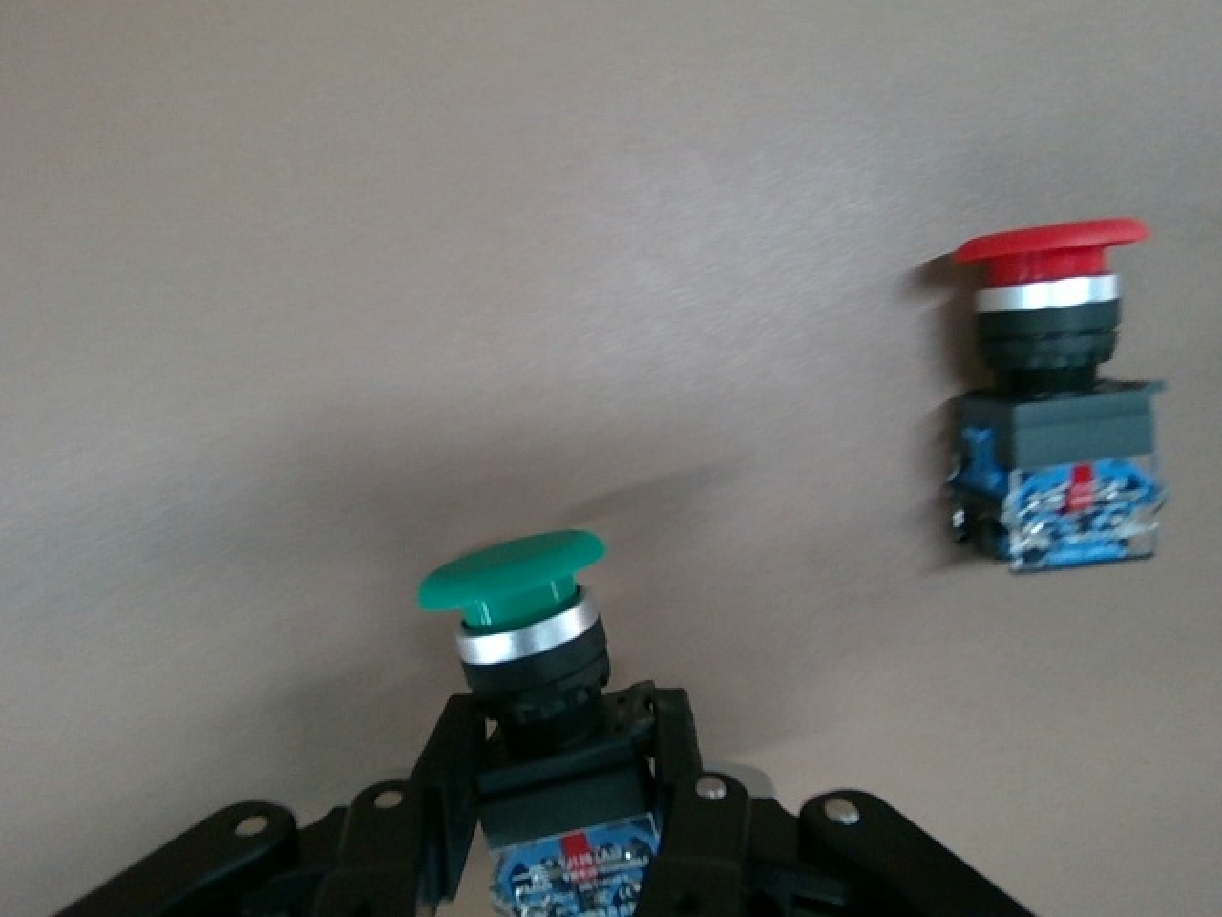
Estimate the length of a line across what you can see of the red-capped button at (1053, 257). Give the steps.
Real size: about 1.1 cm
Edge pixels: (1049, 227), (1056, 278)
Apparent size = sqrt((1056 - 1049)^2 + (278 - 227)^2) = 51 px
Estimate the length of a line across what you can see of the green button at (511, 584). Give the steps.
Real size: about 3.3 cm
Edge pixels: (433, 611), (601, 554)
Apparent size = sqrt((601 - 433)^2 + (611 - 554)^2) = 177 px
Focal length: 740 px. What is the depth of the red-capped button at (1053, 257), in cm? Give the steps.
Depth = focal length * real size / apparent size = 740 * 1.1 / 51 = 16.0 cm
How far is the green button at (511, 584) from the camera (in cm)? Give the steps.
Depth = focal length * real size / apparent size = 740 * 3.3 / 177 = 13.8 cm
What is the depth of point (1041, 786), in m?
0.195
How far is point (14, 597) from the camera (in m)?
0.178
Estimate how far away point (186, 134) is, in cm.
16.8
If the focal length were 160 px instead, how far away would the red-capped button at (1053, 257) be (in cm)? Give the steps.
Depth = focal length * real size / apparent size = 160 * 1.1 / 51 = 3.5 cm
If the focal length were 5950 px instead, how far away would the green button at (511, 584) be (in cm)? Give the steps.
Depth = focal length * real size / apparent size = 5950 * 3.3 / 177 = 110.9 cm
